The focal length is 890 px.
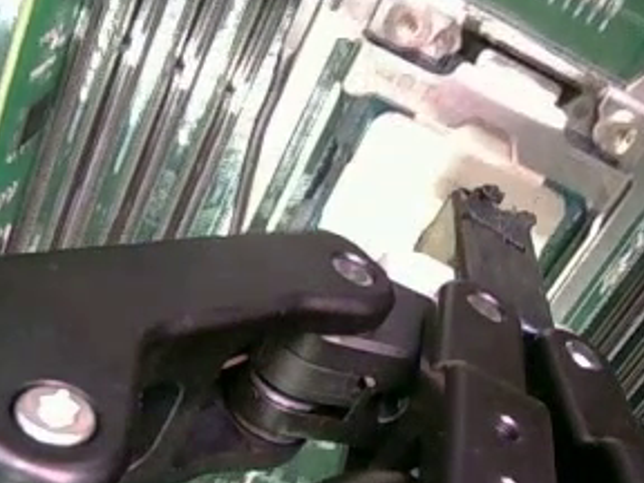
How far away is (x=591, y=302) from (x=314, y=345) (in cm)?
10.0

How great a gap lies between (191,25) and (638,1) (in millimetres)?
82

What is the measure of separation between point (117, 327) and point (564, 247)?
117 mm

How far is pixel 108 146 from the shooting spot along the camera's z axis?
0.178 meters

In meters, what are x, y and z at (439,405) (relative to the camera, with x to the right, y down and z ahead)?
(0.013, 0.018, 0.093)

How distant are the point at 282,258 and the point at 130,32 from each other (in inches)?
3.00

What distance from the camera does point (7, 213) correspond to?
0.178m

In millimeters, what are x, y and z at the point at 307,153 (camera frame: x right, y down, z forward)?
(-3, -17, 175)

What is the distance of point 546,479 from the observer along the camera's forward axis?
0.281 ft

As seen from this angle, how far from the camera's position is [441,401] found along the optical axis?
0.307 feet

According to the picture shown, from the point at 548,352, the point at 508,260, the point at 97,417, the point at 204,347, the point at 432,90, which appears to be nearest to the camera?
the point at 97,417

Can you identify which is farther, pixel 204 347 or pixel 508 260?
pixel 508 260

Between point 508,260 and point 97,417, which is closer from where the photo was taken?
point 97,417

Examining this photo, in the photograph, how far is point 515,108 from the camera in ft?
0.540

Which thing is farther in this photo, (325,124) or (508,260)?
(325,124)

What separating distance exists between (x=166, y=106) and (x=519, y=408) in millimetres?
104

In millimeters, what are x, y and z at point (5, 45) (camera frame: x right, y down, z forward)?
(-59, -37, 175)

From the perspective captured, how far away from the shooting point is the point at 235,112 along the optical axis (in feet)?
0.573

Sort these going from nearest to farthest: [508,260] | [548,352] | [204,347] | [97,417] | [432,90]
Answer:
[97,417]
[204,347]
[548,352]
[508,260]
[432,90]

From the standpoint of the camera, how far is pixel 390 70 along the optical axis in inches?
6.42

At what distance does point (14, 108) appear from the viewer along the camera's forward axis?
0.151 metres

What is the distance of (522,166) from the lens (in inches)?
6.65
